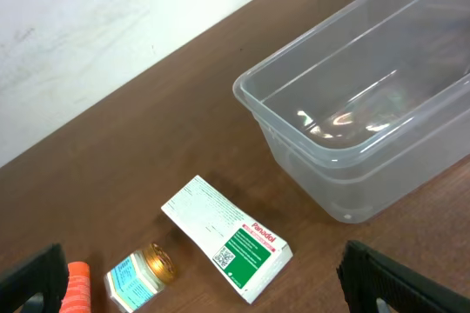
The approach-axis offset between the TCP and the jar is 9.0 centimetres.
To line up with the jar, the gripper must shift left.
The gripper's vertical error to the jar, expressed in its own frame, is 11.7 centimetres down.
